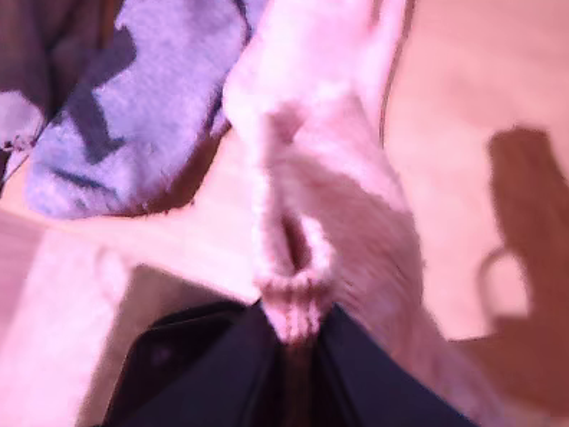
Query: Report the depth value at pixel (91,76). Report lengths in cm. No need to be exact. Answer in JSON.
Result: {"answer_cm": 39}
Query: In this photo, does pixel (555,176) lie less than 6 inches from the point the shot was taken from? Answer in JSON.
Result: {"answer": false}
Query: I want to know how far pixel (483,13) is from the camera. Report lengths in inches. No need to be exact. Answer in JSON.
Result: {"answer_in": 14}
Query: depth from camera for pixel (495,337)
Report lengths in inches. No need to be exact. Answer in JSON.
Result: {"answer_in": 14}
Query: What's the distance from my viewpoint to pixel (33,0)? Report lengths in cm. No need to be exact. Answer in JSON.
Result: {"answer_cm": 41}
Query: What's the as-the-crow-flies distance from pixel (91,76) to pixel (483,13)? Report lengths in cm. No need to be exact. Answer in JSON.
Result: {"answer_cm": 23}
